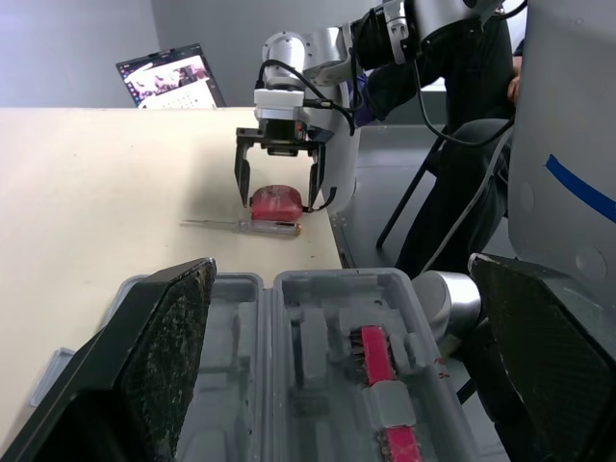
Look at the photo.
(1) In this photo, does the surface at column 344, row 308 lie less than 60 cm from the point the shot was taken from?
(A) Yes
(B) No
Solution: A
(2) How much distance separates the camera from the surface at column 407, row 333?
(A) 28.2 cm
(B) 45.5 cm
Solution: A
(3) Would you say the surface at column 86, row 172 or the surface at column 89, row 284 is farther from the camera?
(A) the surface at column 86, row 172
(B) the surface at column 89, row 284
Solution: A
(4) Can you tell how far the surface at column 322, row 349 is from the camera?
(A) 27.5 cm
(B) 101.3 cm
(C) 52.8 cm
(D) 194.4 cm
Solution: A
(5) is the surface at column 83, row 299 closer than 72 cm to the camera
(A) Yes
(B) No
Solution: A
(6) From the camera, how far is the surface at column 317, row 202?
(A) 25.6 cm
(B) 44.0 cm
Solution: B
